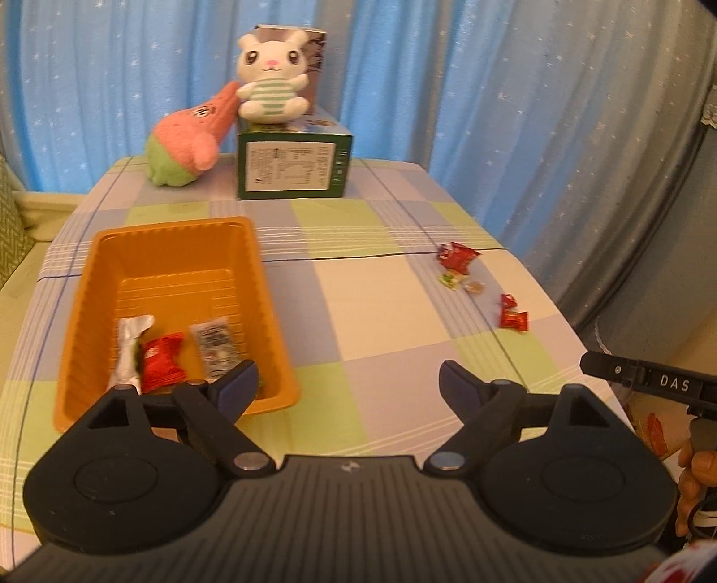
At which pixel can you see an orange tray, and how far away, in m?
[170, 238], 0.379 m

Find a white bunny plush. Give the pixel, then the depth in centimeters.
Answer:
[271, 88], 48.3 centimeters

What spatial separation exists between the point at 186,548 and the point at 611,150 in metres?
1.297

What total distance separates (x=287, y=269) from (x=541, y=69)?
88.8 centimetres

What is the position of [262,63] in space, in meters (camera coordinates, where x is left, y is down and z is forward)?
(0.147, -0.373, 0.460)

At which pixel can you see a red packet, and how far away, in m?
(161, 361), 0.281 m

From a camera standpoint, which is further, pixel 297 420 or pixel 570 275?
pixel 570 275

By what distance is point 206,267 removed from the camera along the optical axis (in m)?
0.417

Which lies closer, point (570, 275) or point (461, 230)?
point (461, 230)

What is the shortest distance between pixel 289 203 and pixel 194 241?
0.227 metres

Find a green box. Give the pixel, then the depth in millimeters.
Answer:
(294, 166), 558 millimeters

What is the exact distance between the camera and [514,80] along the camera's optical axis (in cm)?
72.6

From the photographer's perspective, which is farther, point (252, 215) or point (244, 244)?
point (252, 215)

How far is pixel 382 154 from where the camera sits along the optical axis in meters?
0.931

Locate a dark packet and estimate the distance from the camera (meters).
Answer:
[215,348], 0.313 meters

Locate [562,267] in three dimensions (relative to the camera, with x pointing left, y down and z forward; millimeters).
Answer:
(-820, -69, 1108)

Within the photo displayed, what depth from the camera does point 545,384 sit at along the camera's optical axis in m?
0.379

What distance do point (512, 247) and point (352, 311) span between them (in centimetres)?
98.1

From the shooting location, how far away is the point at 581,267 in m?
1.047

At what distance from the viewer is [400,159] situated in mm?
914

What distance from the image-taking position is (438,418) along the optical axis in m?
0.326

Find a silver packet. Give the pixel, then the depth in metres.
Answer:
[128,350], 0.280 metres

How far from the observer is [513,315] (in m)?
0.441
